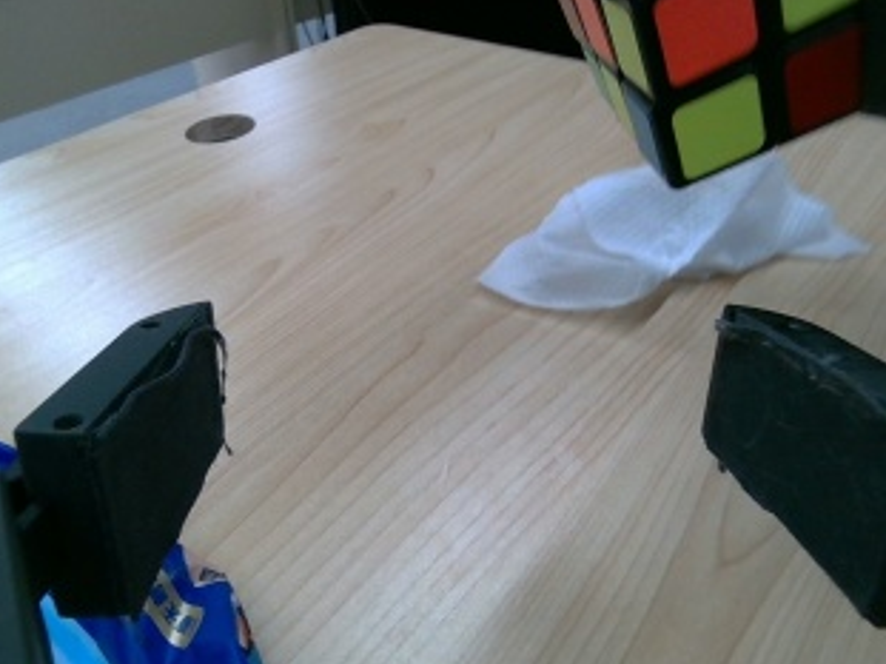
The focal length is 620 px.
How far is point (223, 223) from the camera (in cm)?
33.5
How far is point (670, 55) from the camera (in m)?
0.095
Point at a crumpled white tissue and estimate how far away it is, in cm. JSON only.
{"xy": [668, 235], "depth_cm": 27.2}
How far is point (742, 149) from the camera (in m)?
0.104
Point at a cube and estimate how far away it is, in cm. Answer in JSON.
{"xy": [710, 58], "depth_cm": 9.5}
